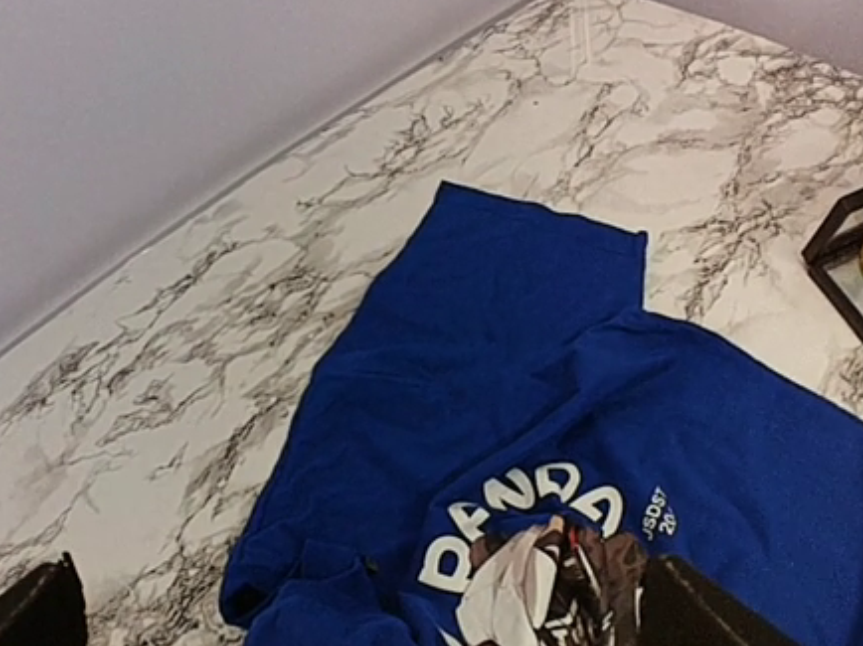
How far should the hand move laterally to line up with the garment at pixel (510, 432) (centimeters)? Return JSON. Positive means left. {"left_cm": -8.8}
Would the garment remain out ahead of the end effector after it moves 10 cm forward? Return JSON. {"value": true}
